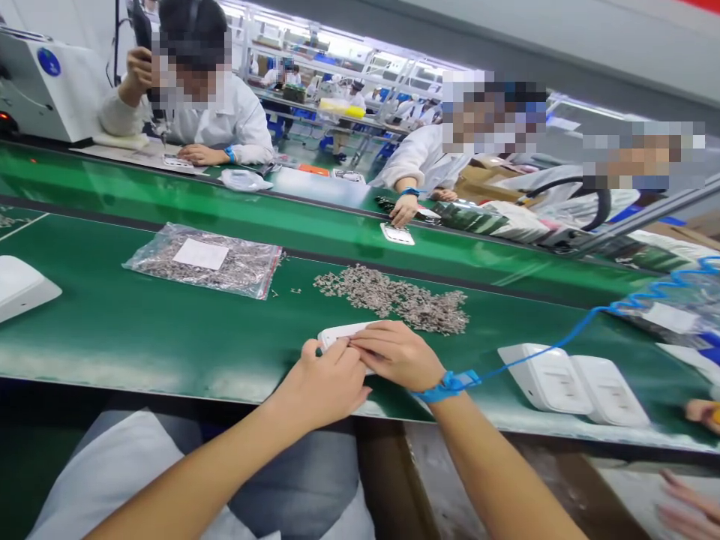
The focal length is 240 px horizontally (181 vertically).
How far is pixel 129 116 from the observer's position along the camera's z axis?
516 mm

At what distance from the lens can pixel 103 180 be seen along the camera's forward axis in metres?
0.600

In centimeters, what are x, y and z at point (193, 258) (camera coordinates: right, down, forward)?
(-28.5, -2.9, 35.0)

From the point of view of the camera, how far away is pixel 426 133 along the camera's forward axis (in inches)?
41.39

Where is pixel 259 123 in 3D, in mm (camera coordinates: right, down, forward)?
(-375, -748, 837)

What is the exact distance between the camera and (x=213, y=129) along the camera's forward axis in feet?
2.545

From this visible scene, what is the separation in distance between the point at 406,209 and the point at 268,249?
0.514 meters

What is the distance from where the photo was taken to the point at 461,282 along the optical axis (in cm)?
111.7

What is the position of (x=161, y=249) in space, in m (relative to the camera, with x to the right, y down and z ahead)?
(-0.354, -0.051, 0.344)

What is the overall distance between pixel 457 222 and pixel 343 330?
833mm

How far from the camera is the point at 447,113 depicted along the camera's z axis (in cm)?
103.8

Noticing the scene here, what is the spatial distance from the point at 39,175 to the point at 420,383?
122.9 cm

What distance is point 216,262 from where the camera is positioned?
37.1 centimetres

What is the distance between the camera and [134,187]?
27.00 inches

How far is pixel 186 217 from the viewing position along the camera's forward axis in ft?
2.891

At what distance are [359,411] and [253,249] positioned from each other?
391 mm

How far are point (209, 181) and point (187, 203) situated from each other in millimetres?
359
